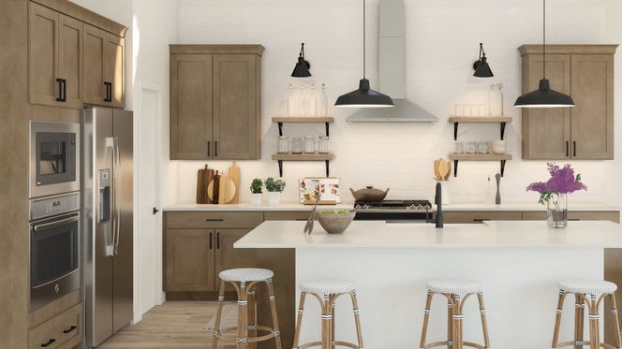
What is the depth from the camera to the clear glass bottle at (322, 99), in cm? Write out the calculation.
Edges: (323, 82), (322, 117)
Physical size across the view: about 36.1 cm
Size in the image = sqrt((323 - 322)^2 + (117 - 82)^2) = 35 px
Focal length: about 700 px
Distance = focal length * physical size / size in the image = 700 * 36.1 / 35 = 722.0 cm
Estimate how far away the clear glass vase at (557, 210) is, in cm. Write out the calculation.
Edges: (556, 193), (556, 228)
Physical size across the view: about 25.2 cm
Size in the image = 228 - 193 = 35 px
Distance = focal length * physical size / size in the image = 700 * 25.2 / 35 = 504.0 cm
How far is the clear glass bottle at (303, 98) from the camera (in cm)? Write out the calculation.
Edges: (303, 85), (302, 115)
Physical size across the view: about 30.6 cm
Size in the image = sqrt((303 - 302)^2 + (115 - 85)^2) = 30 px
Distance = focal length * physical size / size in the image = 700 * 30.6 / 30 = 714.0 cm
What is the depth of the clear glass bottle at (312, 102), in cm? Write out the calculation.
Edges: (312, 84), (311, 116)
Physical size across the view: about 34.1 cm
Size in the image = sqrt((312 - 311)^2 + (116 - 84)^2) = 32 px
Distance = focal length * physical size / size in the image = 700 * 34.1 / 32 = 745.9 cm
